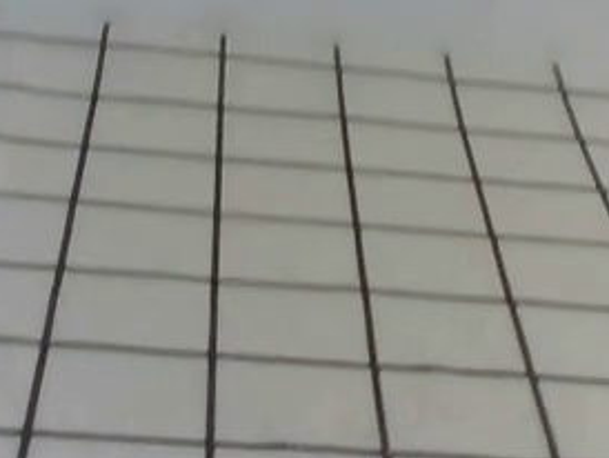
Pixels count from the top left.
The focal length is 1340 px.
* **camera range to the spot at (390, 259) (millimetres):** 420
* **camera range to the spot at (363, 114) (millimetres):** 492
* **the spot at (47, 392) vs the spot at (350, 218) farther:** spot at (350, 218)
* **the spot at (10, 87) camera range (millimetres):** 477
